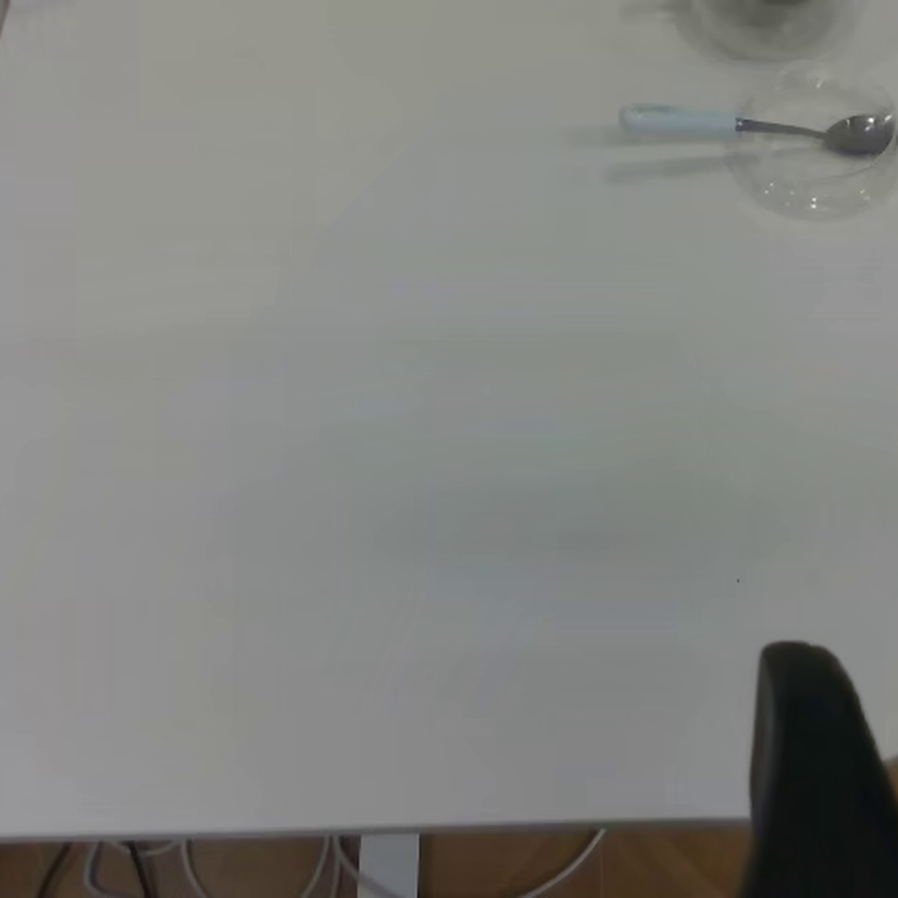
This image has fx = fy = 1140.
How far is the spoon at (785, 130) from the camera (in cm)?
57.6
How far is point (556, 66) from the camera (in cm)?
61.0
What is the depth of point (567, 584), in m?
0.48
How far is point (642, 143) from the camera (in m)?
0.58
